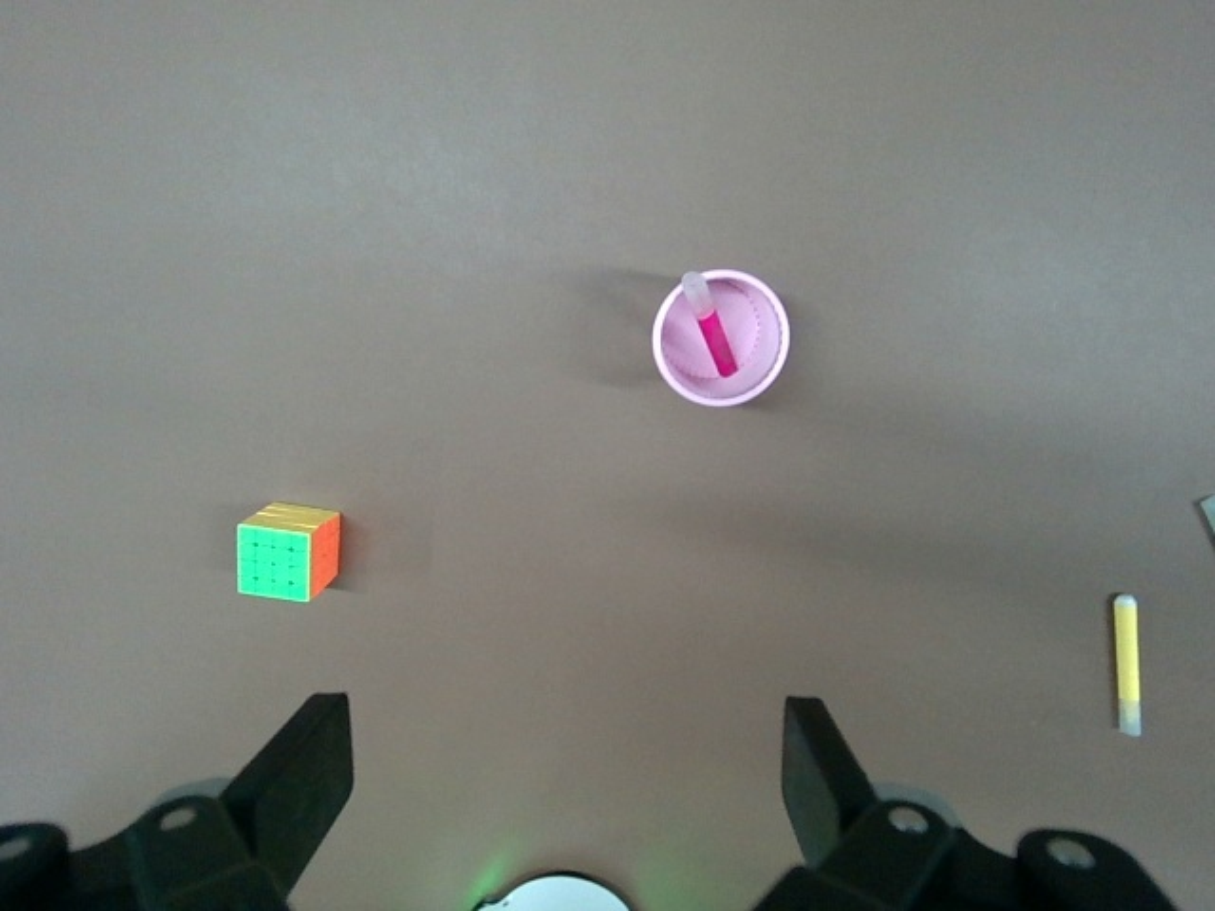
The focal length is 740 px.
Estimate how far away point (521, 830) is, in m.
0.70
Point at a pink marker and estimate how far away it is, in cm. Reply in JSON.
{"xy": [693, 283], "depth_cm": 46.4}
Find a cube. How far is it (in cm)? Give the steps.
Pixel: (289, 541)
Endpoints: (236, 549), (338, 554)
Size in pixels = sqrt((338 - 236)**2 + (554 - 549)**2) = 102 px
True size ~ 7.8 cm
Distance = focal length * true size / size in pixels = 740 * 7.8 / 102 = 56.6 cm
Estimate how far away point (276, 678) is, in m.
0.67
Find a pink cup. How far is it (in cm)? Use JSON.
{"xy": [741, 308], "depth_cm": 56.6}
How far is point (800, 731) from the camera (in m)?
0.14
